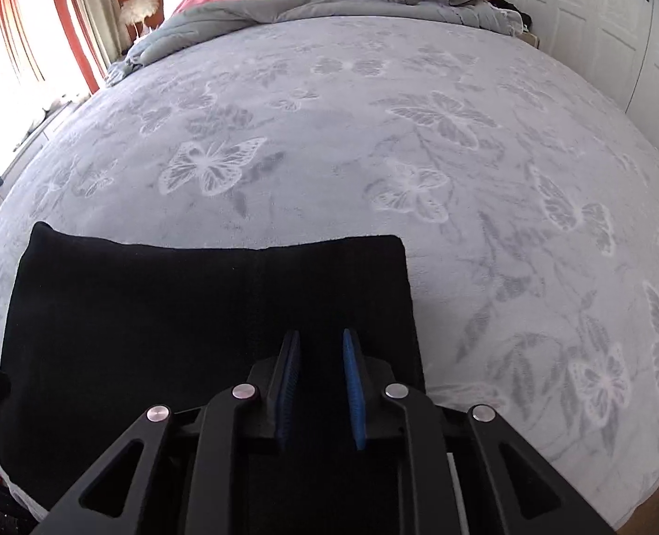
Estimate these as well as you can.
Distance between the spot at (303, 299) and the spot at (510, 93) please
[centimeters] A rough figure will do. Use a full sentence.
Going straight from the spot at (303, 299) to the spot at (510, 93) covers 48 cm.
Distance between the spot at (443, 126) and the spot at (512, 225) please
[centimeters] A rough figure will do. Use a full sentence.
Going straight from the spot at (443, 126) to the spot at (512, 225) covers 14 cm.
Distance between the spot at (536, 163) and the spot at (206, 200) please
[centimeters] A rough figure will do. Use a full sentence.
Going straight from the spot at (536, 163) to the spot at (206, 200) covers 33 cm.
farther from camera: the spot at (303, 299) or the spot at (218, 44)? Use a full sentence.
Out of the spot at (303, 299) and the spot at (218, 44), the one further from the camera is the spot at (218, 44).
Need depth of the spot at (536, 163) from the camera. [centimeters] A rough figure will do. Tell me briefly.
The depth of the spot at (536, 163) is 24 cm.
